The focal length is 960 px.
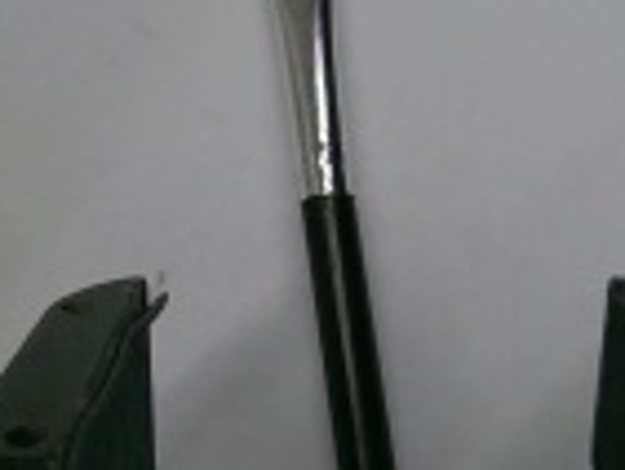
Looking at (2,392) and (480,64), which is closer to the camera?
(2,392)

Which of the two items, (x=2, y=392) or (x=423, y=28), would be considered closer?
(x=2, y=392)

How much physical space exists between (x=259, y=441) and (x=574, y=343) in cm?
4.3

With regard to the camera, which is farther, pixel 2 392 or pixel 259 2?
pixel 259 2

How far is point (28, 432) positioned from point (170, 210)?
6.4cm

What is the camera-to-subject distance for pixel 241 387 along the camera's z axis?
125mm

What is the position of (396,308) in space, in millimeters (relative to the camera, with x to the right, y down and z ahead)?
(11, 10, 128)

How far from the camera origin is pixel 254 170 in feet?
0.438

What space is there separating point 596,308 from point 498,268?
0.54 inches

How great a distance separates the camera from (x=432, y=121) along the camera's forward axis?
0.136 metres

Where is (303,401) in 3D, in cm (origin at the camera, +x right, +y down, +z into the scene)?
(-0.1, 2.2, 12.5)

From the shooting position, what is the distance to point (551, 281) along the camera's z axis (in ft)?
0.424

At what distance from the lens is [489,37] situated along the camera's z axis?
139mm

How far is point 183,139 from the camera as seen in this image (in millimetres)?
135

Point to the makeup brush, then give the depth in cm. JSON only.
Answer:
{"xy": [339, 321], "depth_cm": 12.7}

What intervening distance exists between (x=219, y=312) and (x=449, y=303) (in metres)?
0.031

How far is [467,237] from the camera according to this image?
5.16 inches

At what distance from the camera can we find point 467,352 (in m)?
0.127
